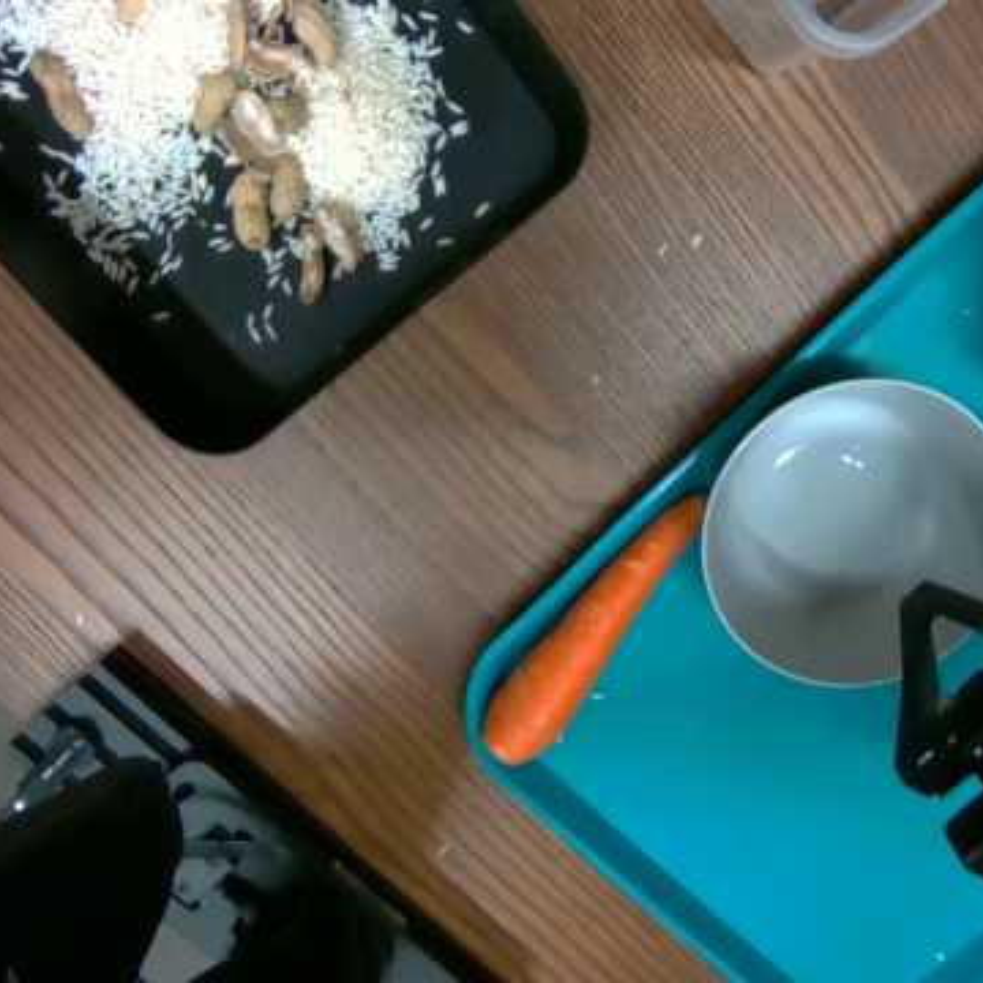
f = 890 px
Distance from the claw tips to the carrot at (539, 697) is estimated at 0.270 m.
The gap from the gripper tips to the black tray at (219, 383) is around 0.298 m.
